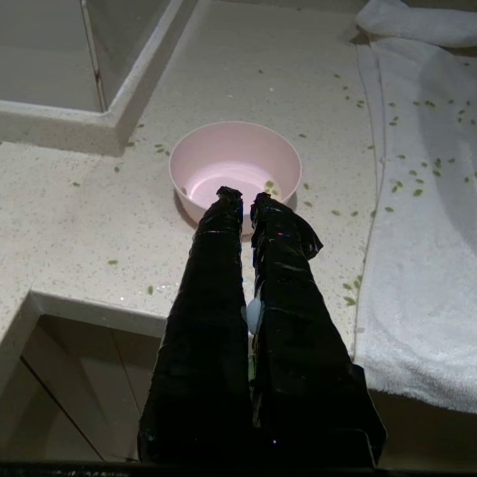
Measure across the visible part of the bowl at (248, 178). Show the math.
Real span ≈ 12.6 cm
Opposite edges: (169, 160), (296, 189)
Apparent span = √((296 - 169)² + (189 - 160)²) = 130 px
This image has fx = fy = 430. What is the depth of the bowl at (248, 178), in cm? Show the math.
Depth = focal length · real span / apparent span = 430 · 12.6 / 130 = 41.7 cm
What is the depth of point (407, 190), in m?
0.443
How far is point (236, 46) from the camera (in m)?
0.623
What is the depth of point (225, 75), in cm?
57.6
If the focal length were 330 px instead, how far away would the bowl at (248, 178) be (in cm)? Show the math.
Depth = focal length · real span / apparent span = 330 · 12.6 / 130 = 32.0 cm
